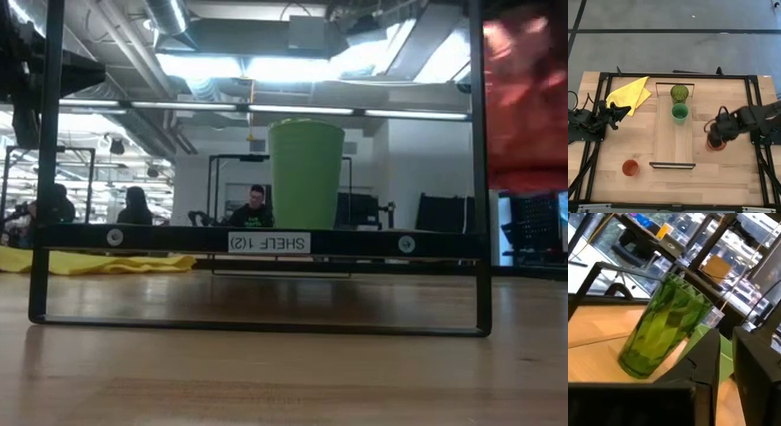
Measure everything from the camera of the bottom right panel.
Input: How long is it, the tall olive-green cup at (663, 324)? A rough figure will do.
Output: 175 mm.
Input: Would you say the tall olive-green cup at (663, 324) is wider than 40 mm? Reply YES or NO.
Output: YES.
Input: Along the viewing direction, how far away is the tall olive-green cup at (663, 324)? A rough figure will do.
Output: 340 mm.
